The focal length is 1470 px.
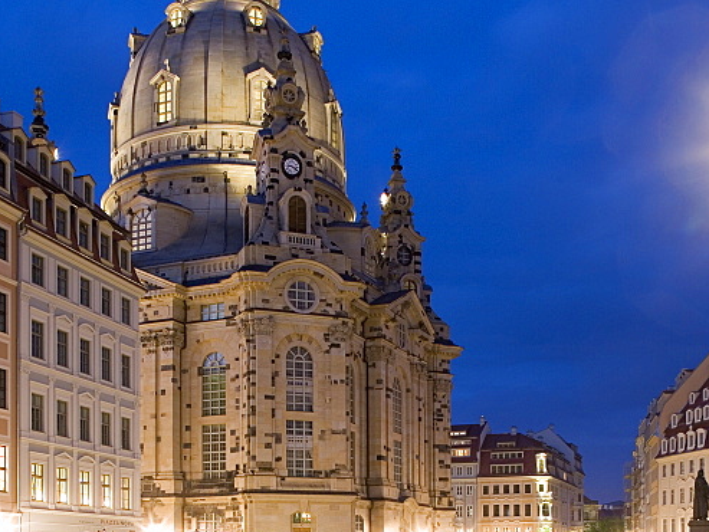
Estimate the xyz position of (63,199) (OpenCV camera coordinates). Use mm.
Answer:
(-12103, -2793, 61143)

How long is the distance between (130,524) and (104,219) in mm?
13760

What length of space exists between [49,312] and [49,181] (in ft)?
19.9

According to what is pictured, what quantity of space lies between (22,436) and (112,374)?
1056cm

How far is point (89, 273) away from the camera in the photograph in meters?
63.8

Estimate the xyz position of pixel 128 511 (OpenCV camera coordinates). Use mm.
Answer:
(-10107, 10965, 66173)

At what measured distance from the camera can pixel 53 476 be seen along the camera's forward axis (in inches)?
2286

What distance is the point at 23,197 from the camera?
188ft

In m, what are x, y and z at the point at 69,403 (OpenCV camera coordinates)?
(-11.59, 5.58, 60.06)

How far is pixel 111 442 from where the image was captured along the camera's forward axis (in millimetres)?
64814

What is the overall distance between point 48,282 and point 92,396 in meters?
6.10

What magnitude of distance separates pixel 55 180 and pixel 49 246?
7410mm

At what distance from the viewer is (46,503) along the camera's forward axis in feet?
187

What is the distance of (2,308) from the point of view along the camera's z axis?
5487 cm

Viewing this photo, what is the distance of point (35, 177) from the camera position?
59623mm

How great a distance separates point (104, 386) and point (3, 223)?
11541 millimetres

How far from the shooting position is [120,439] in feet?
216

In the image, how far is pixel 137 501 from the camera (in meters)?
67.4
